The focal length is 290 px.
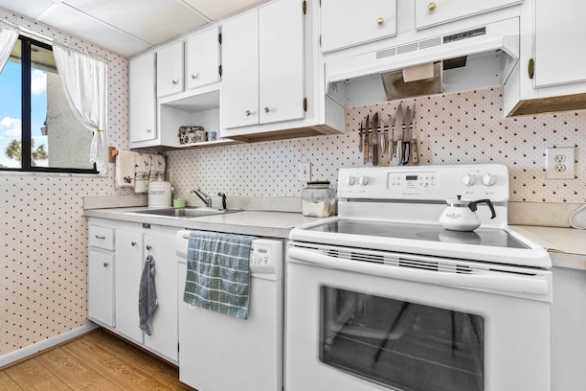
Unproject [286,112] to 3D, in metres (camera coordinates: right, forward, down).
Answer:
(-0.04, 1.68, -0.49)

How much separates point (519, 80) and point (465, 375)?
1.12 m

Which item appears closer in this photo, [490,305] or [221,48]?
[490,305]

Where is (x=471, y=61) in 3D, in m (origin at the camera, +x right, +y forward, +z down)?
(0.92, 1.50, -0.69)

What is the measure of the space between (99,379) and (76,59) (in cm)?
224

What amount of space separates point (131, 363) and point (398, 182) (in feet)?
6.56

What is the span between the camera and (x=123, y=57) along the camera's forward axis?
8.19 ft

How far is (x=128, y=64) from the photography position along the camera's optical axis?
253cm

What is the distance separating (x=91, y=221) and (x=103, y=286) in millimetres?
516

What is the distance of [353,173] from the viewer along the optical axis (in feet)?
5.34

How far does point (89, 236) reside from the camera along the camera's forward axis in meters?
2.26

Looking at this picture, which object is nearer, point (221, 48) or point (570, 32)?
point (570, 32)

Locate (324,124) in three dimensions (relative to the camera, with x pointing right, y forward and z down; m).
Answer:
(0.17, 1.60, -0.40)

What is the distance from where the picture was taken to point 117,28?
206 cm

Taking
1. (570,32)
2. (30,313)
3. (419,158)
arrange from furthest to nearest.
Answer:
1. (30,313)
2. (419,158)
3. (570,32)

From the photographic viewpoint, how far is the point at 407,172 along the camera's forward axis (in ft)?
4.95

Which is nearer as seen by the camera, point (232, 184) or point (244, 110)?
point (244, 110)

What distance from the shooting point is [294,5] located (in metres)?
1.63

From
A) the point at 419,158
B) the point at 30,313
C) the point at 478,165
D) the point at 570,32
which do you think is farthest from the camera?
the point at 30,313

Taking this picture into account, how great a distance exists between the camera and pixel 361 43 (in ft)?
4.68

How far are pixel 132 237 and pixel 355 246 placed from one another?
153 cm

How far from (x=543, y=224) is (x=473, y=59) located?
2.89 feet

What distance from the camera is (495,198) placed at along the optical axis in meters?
1.32
